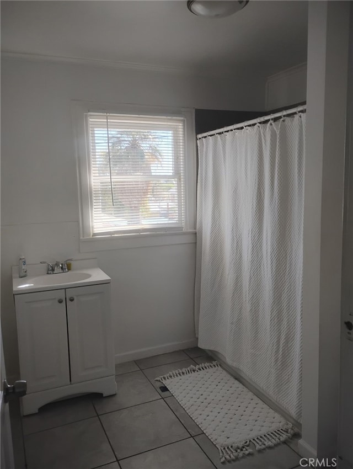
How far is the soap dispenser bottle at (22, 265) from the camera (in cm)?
276.2
